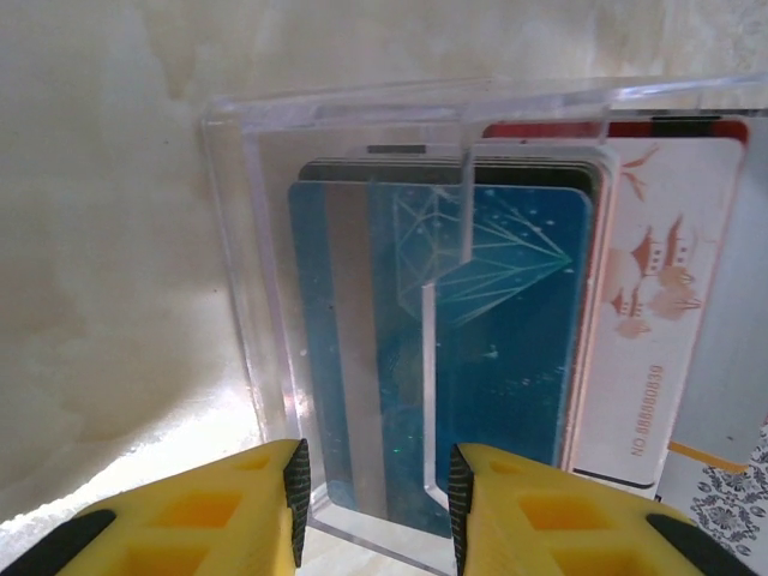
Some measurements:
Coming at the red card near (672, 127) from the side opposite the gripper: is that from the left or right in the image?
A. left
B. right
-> B
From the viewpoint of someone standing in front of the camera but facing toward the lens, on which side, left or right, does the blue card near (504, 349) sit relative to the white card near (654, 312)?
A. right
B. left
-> A
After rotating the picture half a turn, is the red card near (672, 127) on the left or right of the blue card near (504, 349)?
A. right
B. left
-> B
